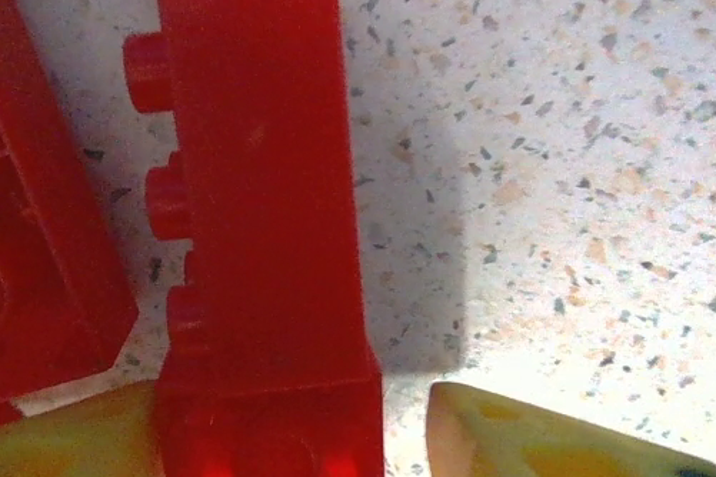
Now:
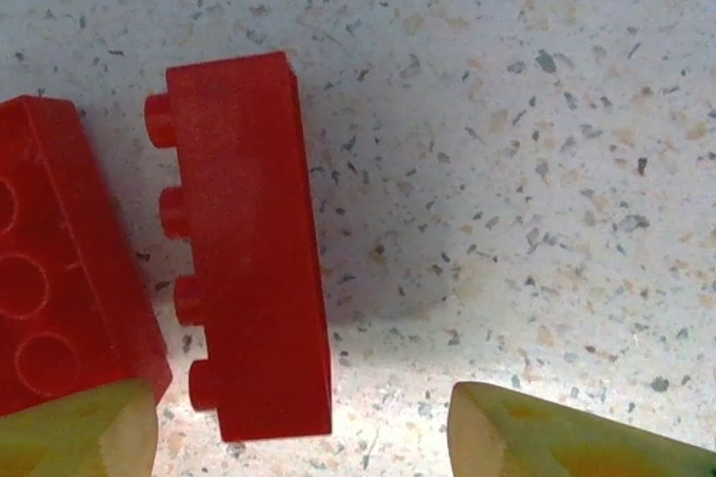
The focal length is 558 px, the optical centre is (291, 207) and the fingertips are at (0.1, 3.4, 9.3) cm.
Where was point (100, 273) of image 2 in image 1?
[37, 173]
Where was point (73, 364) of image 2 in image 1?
[1, 296]
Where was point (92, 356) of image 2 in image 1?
[28, 284]
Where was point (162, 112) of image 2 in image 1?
out of view
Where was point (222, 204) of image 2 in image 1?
[220, 60]
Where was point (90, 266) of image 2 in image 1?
[22, 158]
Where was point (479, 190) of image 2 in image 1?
[531, 67]
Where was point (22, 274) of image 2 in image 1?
out of view
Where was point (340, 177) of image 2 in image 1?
[357, 46]
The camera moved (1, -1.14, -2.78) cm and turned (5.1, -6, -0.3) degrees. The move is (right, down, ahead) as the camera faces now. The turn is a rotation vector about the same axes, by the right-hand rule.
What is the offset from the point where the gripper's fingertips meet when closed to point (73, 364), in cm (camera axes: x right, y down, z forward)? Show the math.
Same point in image 1: (1, 296)
Lens distortion: small
Without the rotation = (1, 296) rotated by (-5.1, 6, 0.3) degrees = (67, 341)
Parallax in y = 341 - 364 = -23 px
Pixels from centre = 341 - 207 = 134 px
Depth = (focal length * move down - pixels from centre * move ahead) / parallax = (558 * (-1.14) - 134 * (-2.78)) / (-23) = (-636.12 - (-372.52)) / (-23) = -263.6 / (-23) = 11.5 cm
Right of the camera = (x - centre x) * depth / focal length = (73 - 291) * 11.5 / 558 = -4.5 cm
Down from the camera = (y - centre y) * depth / focal length = (364 - 207) * 11.5 / 558 = 3.2 cm
From the fingertips = (right, down, depth) - fingertips = (-4.5, 3.2, 11.5) - (0.1, 3.4, 9.3) = (-4.6, -0.2, 2.2) cm
Between the fingers? no
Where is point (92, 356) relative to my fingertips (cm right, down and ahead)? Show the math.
Same point in image 1: (28, 284)
Lens distortion: small
Without the rotation = (28, 284) rotated by (-5.1, 6, 0.3) degrees = (92, 330)
Parallax in y = 330 - 356 = -26 px
Pixels from centre = 330 - 207 = 123 px
Depth = (focal length * move down - pixels from centre * move ahead) / parallax = (558 * (-1.14) - 123 * (-2.78)) / (-26) = (-636.12 - (-341.94)) / (-26) = -294.18 / (-26) = 11.3 cm
Right of the camera = (x - centre x) * depth / focal length = (92 - 291) * 11.3 / 558 = -4.0 cm
Down from the camera = (y - centre y) * depth / focal length = (356 - 207) * 11.3 / 558 = 3.0 cm
From the fingertips = (right, down, depth) - fingertips = (-4.0, 3.0, 11.3) - (0.1, 3.4, 9.3) = (-4.1, -0.4, 2.0) cm
Between the fingers? no
